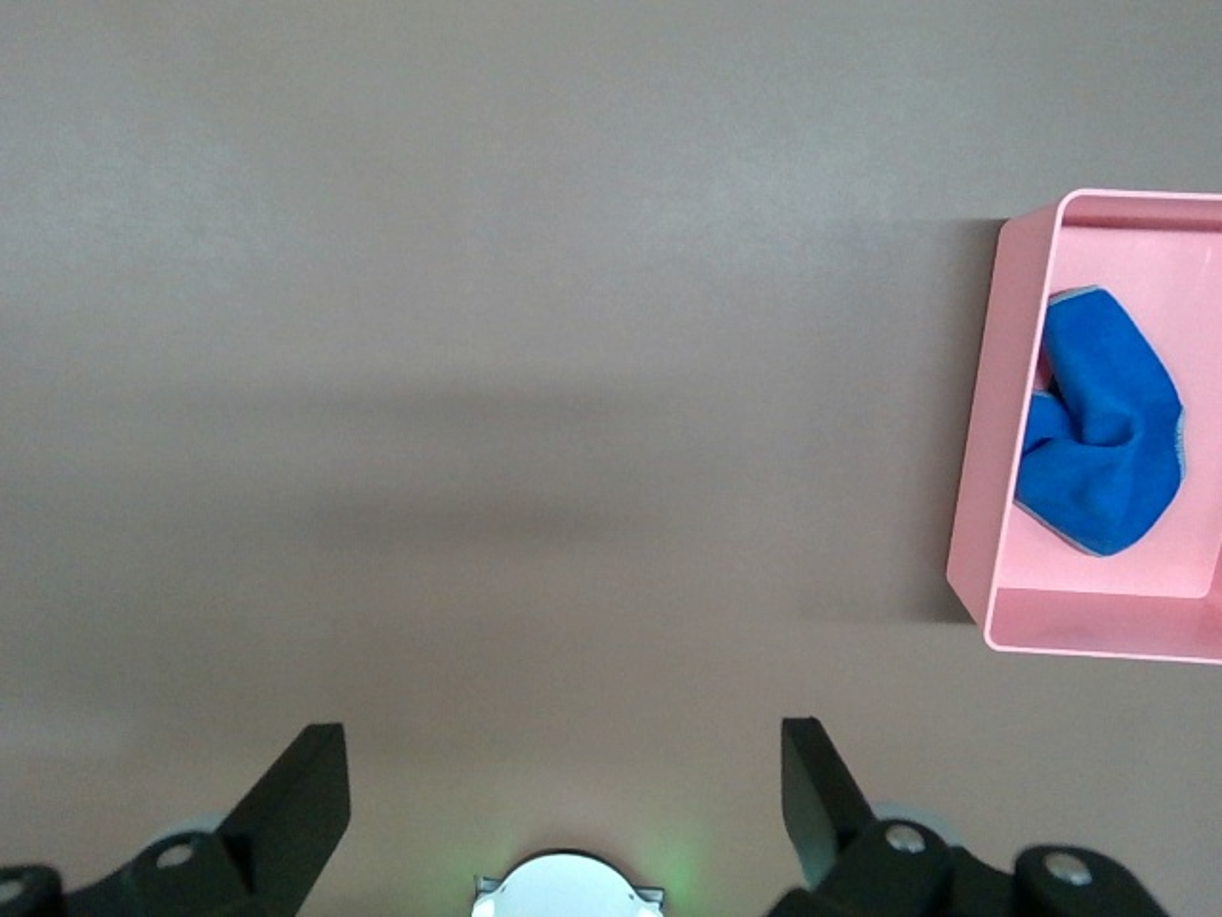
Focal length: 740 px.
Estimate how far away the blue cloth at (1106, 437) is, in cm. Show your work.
Physical size ≈ 18.5 cm
Edge pixels: (1086, 550), (1128, 317)
Size in pixels = √((1128 − 1086)² + (550 − 317)²) = 237 px
Depth = focal length × physical size ÷ size in pixels = 740 × 18.5 ÷ 237 = 57.8 cm
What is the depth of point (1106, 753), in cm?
66.1
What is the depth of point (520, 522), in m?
0.640
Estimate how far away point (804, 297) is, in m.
0.584
